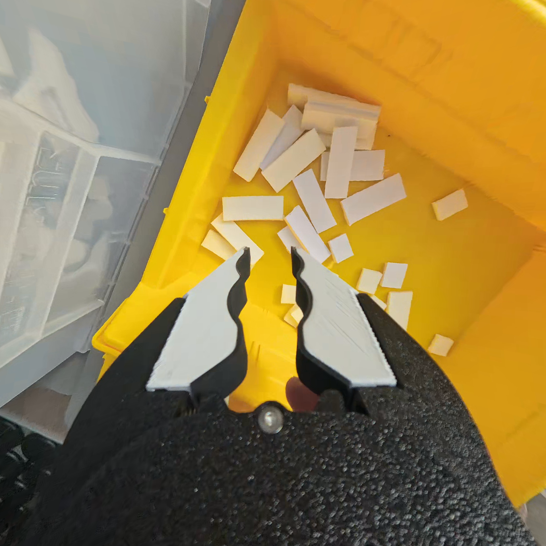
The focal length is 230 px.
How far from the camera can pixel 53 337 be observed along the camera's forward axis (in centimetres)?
20.8

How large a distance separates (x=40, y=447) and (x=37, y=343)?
1.950 m

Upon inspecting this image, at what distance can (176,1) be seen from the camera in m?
0.144

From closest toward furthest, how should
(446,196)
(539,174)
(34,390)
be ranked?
(539,174), (446,196), (34,390)

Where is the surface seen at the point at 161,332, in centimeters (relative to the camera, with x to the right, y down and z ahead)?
(-3.8, 2.0, 7.8)

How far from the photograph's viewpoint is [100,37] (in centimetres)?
11.4

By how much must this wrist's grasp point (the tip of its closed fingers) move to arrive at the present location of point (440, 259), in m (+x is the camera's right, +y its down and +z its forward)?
(0.151, 0.002, 0.053)

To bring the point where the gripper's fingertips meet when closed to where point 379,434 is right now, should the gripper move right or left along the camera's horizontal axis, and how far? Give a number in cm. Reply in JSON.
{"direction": "right", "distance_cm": 2.3}

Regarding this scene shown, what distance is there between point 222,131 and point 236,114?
0.015m

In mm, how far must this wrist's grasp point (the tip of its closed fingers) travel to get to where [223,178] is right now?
79

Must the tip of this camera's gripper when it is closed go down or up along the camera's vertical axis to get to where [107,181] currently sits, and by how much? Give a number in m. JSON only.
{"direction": "up", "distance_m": 0.054}

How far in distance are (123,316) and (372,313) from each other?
145 mm

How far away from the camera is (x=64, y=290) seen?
0.661 feet

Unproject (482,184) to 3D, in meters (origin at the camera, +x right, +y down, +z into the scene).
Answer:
(0.166, -0.070, 0.182)

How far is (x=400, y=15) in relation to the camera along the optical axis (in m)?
0.102

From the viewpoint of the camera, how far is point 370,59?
0.129m

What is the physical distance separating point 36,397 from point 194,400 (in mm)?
1900

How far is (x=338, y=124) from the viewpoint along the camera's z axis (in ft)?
0.543

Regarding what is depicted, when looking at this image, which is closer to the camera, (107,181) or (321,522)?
(321,522)

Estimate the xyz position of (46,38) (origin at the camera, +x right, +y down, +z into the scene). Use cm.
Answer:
(-9.1, -9.5, 9.2)

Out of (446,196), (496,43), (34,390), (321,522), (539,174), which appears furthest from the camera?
(34,390)

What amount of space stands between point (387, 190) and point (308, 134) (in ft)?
0.256

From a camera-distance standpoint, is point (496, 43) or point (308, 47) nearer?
point (496, 43)

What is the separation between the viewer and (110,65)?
0.126 m

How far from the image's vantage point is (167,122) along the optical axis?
0.199m

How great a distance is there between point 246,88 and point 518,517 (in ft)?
0.658
